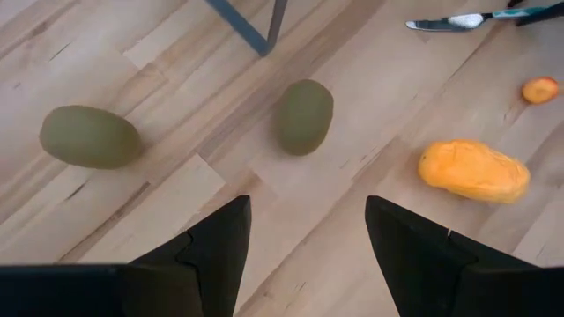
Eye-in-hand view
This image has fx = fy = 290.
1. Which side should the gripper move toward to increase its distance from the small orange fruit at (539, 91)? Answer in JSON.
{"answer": "left"}
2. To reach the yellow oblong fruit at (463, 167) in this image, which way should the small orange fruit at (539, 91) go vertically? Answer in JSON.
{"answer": "down"}
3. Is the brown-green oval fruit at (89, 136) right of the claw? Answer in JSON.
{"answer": false}
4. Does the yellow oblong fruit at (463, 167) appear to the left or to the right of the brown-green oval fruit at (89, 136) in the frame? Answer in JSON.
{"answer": "right"}
